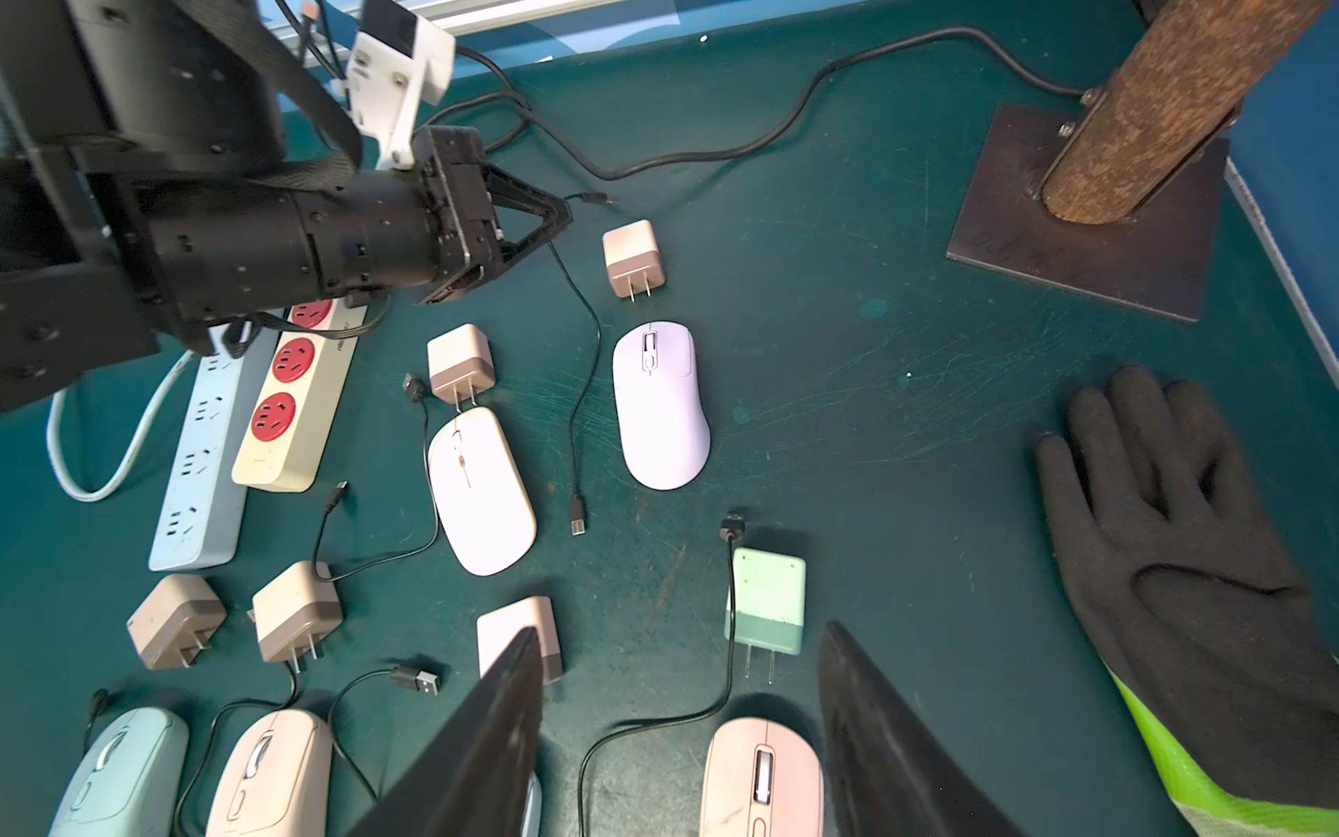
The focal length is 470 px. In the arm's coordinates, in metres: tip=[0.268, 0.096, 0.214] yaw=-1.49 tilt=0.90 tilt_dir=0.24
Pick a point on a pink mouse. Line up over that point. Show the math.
Pink mouse: pixel (761, 777)
Where the gripper would land: (730, 643)
Offset right in the picture: about 0.012 m
Offset up in the picture: about -0.056 m
Picture right, in the arm's axes = (cos(yaw), sin(yaw)) = (cos(-1.49), sin(-1.49)) = (0.081, -0.997)
Picture up, in the arm's axes = (-sin(yaw), cos(yaw)) = (0.997, 0.081)
Move = offset right * picture right + offset up * picture up = 0.012 * (0.081, -0.997) + (-0.056) * (0.997, 0.081) = (-0.055, -0.017) m
New position = tip + move = (0.268, 0.096) + (-0.055, -0.017) = (0.213, 0.079) m
Distance to move = sqrt((-0.055)^2 + (-0.017)^2) = 0.058 m
Lined up to begin with (within 0.02 m)? 0.058 >= 0.02, so no
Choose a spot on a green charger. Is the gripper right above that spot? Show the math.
Green charger: pixel (765, 602)
Where the gripper would land: (730, 643)
Offset right in the picture: about 0.020 m
Offset up in the picture: about 0.018 m
Picture right, in the arm's axes = (cos(yaw), sin(yaw)) = (cos(-1.49), sin(-1.49)) = (0.081, -0.997)
Picture up, in the arm's axes = (-sin(yaw), cos(yaw)) = (0.997, 0.081)
Move = offset right * picture right + offset up * picture up = 0.020 * (0.081, -0.997) + 0.018 * (0.997, 0.081) = (0.020, -0.018) m
New position = tip + move = (0.268, 0.096) + (0.020, -0.018) = (0.288, 0.078) m
Distance to move = sqrt(0.020^2 + (-0.018)^2) = 0.027 m
Lined up (within 0.02 m)? 0.027 >= 0.02, so no
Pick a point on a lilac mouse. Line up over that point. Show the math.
Lilac mouse: pixel (660, 407)
Where the gripper would land: (730, 643)
Offset right in the picture: about -0.040 m
Offset up in the picture: about 0.130 m
Picture right, in the arm's axes = (cos(yaw), sin(yaw)) = (cos(-1.49), sin(-1.49)) = (0.081, -0.997)
Picture up, in the arm's axes = (-sin(yaw), cos(yaw)) = (0.997, 0.081)
Move = offset right * picture right + offset up * picture up = -0.040 * (0.081, -0.997) + 0.130 * (0.997, 0.081) = (0.126, 0.050) m
New position = tip + move = (0.268, 0.096) + (0.126, 0.050) = (0.394, 0.146) m
Distance to move = sqrt(0.126^2 + 0.050^2) = 0.136 m
Lined up to begin with (within 0.02 m)? 0.136 >= 0.02, so no
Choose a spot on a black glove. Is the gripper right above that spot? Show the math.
Black glove: pixel (1188, 552)
Where the gripper would land: (730, 643)
Offset right in the picture: about 0.233 m
Offset up in the picture: about 0.041 m
Picture right, in the arm's axes = (cos(yaw), sin(yaw)) = (cos(-1.49), sin(-1.49)) = (0.081, -0.997)
Picture up, in the arm's axes = (-sin(yaw), cos(yaw)) = (0.997, 0.081)
Move = offset right * picture right + offset up * picture up = 0.233 * (0.081, -0.997) + 0.041 * (0.997, 0.081) = (0.060, -0.229) m
New position = tip + move = (0.268, 0.096) + (0.060, -0.229) = (0.328, -0.133) m
Distance to move = sqrt(0.060^2 + (-0.229)^2) = 0.237 m
Lined up (within 0.02 m)? 0.237 >= 0.02, so no
